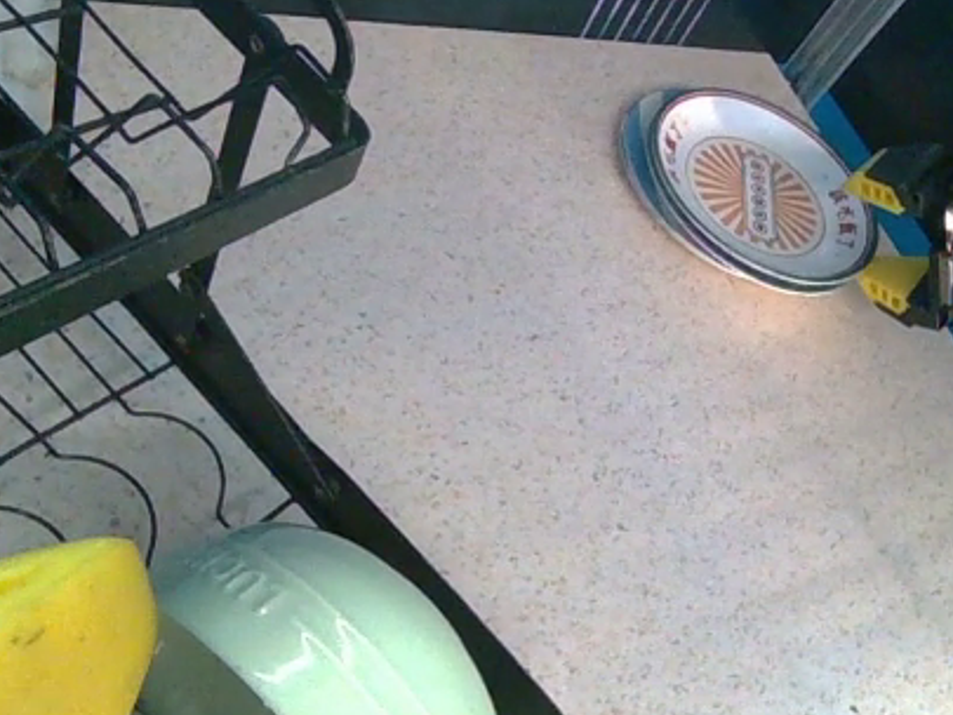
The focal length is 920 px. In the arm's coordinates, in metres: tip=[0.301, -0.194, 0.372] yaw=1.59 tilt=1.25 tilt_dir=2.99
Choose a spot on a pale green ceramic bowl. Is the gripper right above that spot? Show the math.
Pale green ceramic bowl: at (335, 687)
Where the gripper would land: below the picture
Offset right in the picture ≈ 0.014 m
Offset up in the picture ≈ 0.045 m
Picture right, in the arm's axes = (cos(yaw), sin(yaw)) = (cos(1.59), sin(1.59)) = (-0.019, 1.000)
Picture up, in the arm's axes = (-sin(yaw), cos(yaw)) = (-1.000, -0.019)
Move = offset right × picture right + offset up × picture up = 0.014 × (-0.019, 1.000) + 0.045 × (-1.000, -0.019) = (-0.045, 0.013) m
New position = tip + move = (0.301, -0.194) + (-0.045, 0.013) = (0.256, -0.181) m
Distance to move = √((-0.045)² + 0.013²) = 0.047 m
Lined up (within 0.02 m)? 0.047 ≥ 0.02, so no
